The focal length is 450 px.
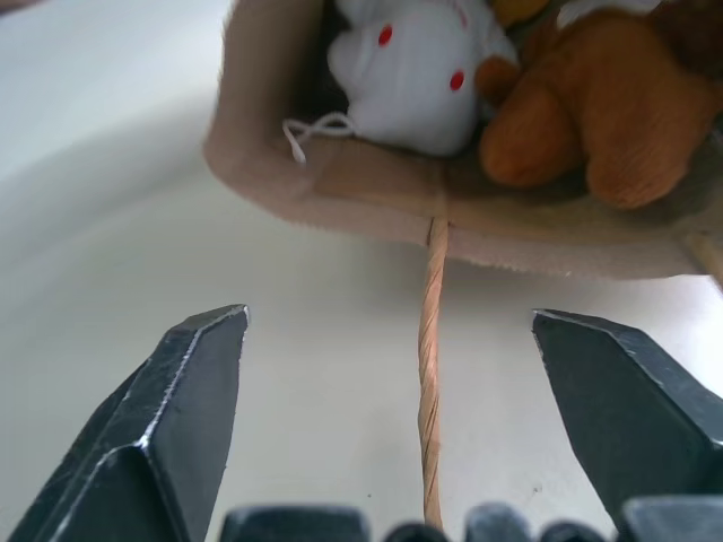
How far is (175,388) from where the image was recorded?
6.4 centimetres

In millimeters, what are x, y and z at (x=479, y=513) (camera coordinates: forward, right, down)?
(56, 16, 31)

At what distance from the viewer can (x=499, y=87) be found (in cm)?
16.1

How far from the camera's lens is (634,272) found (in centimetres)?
12.3

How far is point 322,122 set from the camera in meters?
0.18

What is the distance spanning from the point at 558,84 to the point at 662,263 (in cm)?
6.4

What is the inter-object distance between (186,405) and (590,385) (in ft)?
0.23

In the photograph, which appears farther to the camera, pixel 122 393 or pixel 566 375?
pixel 566 375

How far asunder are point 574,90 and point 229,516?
14.5 cm

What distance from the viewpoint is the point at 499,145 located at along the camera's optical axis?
14.8 centimetres

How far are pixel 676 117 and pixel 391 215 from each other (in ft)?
0.27

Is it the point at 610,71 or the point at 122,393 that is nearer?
the point at 122,393

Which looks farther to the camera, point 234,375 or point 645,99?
point 645,99

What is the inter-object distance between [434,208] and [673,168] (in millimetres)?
67

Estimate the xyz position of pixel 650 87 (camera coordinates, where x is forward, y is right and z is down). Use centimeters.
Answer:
(12.4, 8.3, -5.2)

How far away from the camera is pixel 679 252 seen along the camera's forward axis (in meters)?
0.12

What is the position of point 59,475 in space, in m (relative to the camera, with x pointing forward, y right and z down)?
(0.054, -0.037, 0.025)

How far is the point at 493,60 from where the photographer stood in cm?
16.3

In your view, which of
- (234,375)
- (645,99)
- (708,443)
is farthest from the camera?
(645,99)

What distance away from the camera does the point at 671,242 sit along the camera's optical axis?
0.416 feet

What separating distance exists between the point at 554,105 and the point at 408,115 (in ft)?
0.16

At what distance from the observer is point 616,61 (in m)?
0.13

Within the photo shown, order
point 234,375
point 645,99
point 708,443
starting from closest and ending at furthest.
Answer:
point 708,443
point 234,375
point 645,99
